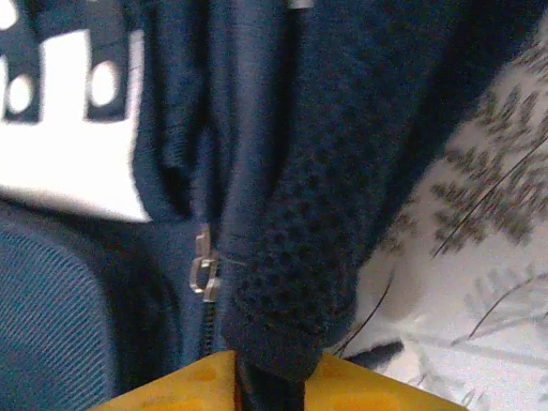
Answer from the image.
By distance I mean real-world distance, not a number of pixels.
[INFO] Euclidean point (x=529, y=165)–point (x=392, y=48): 2.7 in
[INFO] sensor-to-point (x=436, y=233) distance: 5.2 in
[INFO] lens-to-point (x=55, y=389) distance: 5.7 in
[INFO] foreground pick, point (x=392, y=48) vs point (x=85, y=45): Point (x=392, y=48)
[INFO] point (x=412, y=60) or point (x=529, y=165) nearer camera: Point (x=412, y=60)
